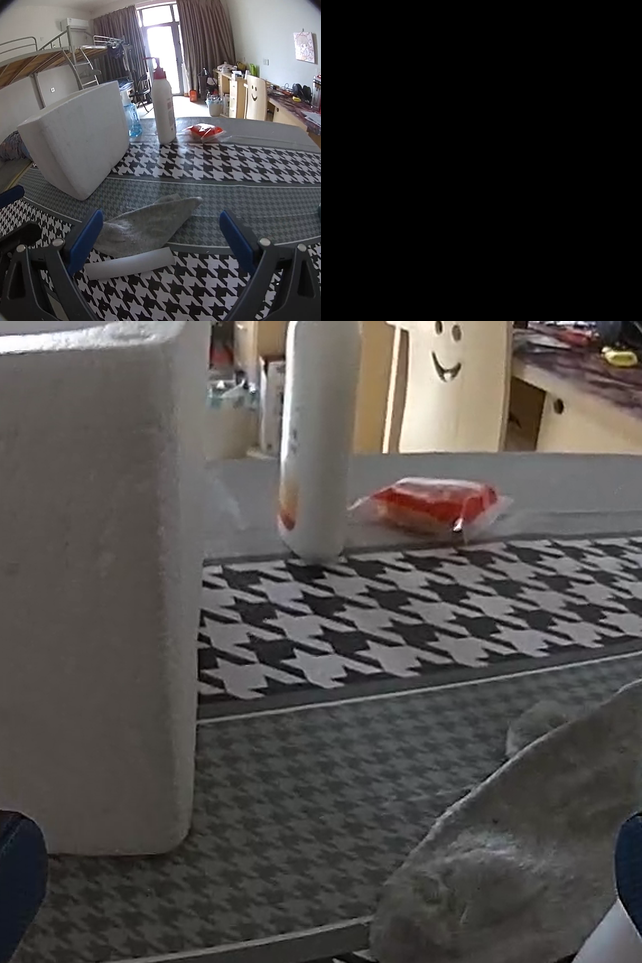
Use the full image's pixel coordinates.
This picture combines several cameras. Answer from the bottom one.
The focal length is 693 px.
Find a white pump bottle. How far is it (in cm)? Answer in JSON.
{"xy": [320, 417], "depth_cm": 35.0}
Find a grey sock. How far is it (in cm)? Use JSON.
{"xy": [521, 843], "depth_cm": 22.4}
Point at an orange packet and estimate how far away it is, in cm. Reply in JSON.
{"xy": [431, 507], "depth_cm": 42.7}
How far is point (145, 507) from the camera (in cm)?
14.7
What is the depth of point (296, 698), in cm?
29.2
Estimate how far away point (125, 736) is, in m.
0.182
